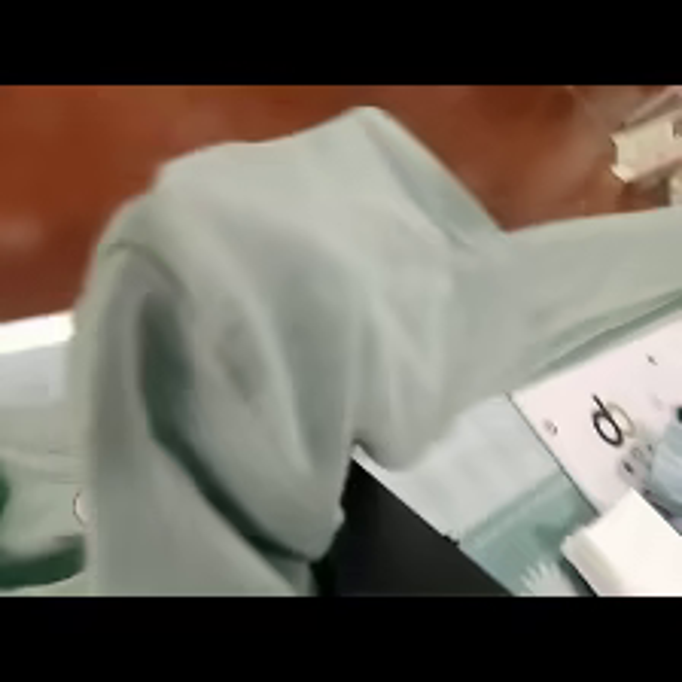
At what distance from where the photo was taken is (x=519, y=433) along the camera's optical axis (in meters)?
0.997

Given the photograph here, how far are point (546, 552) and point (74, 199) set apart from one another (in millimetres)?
683

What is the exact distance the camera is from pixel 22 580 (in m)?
0.585

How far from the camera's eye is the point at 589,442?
1064mm

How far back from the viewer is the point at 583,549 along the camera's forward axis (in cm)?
88.2

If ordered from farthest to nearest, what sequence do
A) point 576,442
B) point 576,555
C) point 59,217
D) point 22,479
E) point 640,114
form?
1. point 640,114
2. point 576,442
3. point 576,555
4. point 59,217
5. point 22,479

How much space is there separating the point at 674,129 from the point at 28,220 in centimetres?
114.4

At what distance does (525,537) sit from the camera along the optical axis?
34.89 inches

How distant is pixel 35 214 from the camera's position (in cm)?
74.7

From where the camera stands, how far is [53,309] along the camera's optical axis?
27.87 inches

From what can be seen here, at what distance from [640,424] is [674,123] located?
573 mm

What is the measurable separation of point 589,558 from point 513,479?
5.04 inches

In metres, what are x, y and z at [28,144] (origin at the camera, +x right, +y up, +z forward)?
(-0.310, 0.224, 0.785)

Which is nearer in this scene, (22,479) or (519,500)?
(22,479)

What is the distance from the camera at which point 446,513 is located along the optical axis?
84.8 cm

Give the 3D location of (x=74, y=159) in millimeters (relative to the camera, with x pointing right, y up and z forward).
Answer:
(-269, 214, 811)

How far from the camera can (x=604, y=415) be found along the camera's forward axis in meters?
1.127

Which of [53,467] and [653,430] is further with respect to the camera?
[653,430]

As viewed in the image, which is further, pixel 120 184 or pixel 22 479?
pixel 120 184

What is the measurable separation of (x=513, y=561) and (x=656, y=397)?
543 mm

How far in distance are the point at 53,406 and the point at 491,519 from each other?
51.8 centimetres

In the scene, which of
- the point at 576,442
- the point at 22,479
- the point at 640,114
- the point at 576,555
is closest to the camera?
the point at 22,479

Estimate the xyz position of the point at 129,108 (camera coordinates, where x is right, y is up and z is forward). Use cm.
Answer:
(-23.1, 30.0, 89.6)
